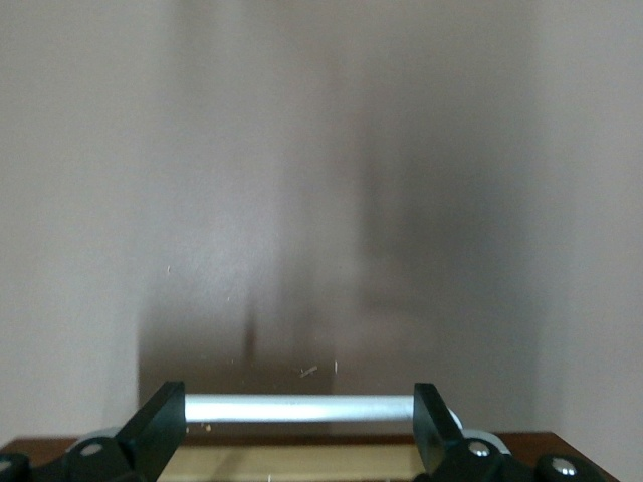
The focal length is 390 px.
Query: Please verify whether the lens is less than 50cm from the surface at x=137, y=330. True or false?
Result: True
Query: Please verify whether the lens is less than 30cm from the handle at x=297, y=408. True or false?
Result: True
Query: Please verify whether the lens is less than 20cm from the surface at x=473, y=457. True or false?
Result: True
